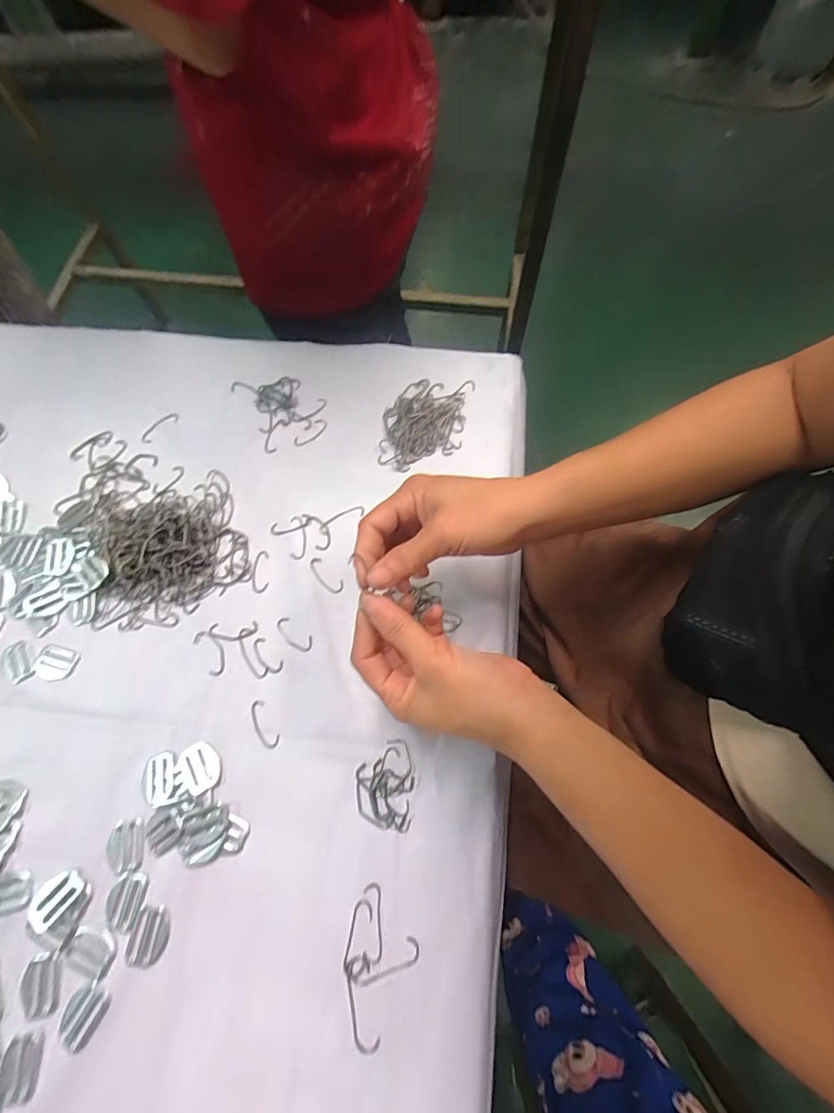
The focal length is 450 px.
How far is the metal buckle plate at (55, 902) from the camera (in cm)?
30.8
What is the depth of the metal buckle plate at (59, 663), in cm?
36.5
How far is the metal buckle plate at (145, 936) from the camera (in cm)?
29.6
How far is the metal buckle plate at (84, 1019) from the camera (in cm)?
28.3
